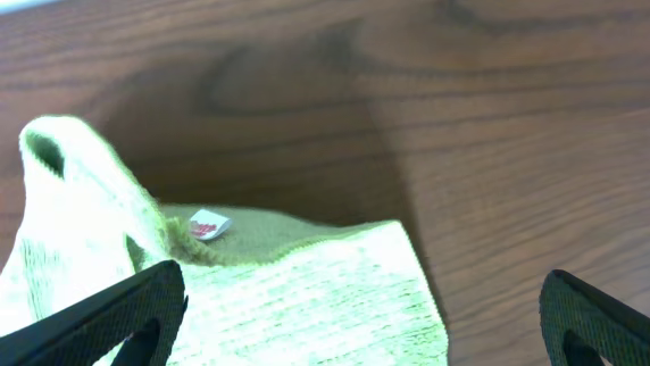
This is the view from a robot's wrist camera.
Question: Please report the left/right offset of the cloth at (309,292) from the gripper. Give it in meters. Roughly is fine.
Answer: left: 0.03m

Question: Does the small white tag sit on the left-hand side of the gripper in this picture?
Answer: yes

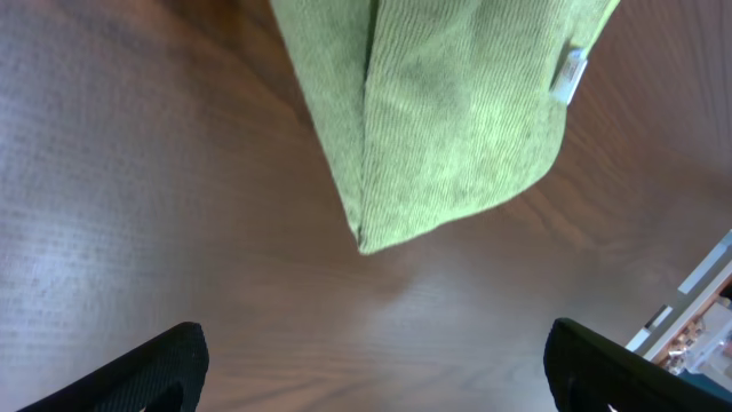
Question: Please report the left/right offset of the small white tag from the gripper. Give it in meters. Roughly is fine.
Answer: right: 0.10m

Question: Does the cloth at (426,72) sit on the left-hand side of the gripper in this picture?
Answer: no

